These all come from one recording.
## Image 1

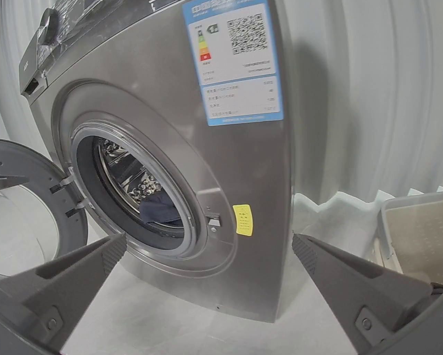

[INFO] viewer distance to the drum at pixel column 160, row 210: 46.9 centimetres
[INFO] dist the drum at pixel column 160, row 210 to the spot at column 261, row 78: 43.1 centimetres
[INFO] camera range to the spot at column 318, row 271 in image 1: 8.3 centimetres
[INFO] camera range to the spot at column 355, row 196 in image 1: 76.3 centimetres
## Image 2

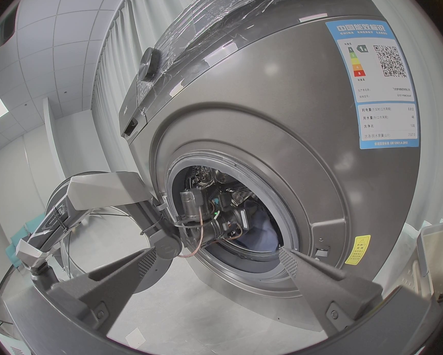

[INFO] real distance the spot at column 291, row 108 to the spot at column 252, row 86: 4.3 centimetres
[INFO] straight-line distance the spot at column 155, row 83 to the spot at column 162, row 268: 50.4 centimetres
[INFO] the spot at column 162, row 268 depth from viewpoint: 36.6 centimetres
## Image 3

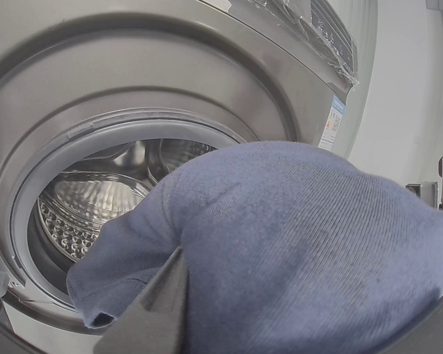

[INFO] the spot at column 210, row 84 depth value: 14.0 centimetres
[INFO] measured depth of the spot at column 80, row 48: 7.7 centimetres
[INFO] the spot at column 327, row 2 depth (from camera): 15.7 centimetres
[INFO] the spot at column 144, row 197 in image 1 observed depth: 52.5 centimetres
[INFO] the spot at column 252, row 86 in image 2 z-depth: 11.3 centimetres
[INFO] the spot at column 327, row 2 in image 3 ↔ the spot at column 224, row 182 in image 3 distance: 29.4 centimetres
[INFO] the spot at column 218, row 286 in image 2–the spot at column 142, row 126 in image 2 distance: 61.4 centimetres
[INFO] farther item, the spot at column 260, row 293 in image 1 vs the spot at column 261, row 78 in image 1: the spot at column 260, row 293 in image 1
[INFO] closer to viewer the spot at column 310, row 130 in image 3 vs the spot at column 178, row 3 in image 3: the spot at column 178, row 3 in image 3
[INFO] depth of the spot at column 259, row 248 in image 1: 24.3 centimetres
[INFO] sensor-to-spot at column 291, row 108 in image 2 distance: 10.4 centimetres
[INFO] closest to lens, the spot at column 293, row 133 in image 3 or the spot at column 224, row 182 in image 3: the spot at column 224, row 182 in image 3
